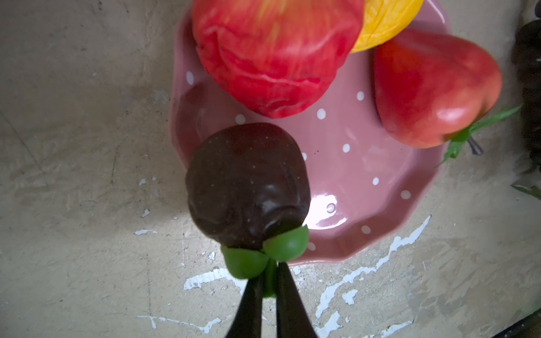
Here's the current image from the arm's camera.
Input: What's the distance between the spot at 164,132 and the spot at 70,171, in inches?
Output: Around 2.3 in.
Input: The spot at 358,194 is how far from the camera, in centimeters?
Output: Its depth is about 15.2 cm.
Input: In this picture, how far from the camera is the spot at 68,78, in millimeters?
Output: The depth is 107 mm.
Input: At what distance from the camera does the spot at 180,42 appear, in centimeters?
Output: Estimated at 9.5 cm.
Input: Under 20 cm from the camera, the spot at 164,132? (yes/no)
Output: Yes
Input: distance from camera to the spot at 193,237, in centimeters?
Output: Depth: 13.7 cm.
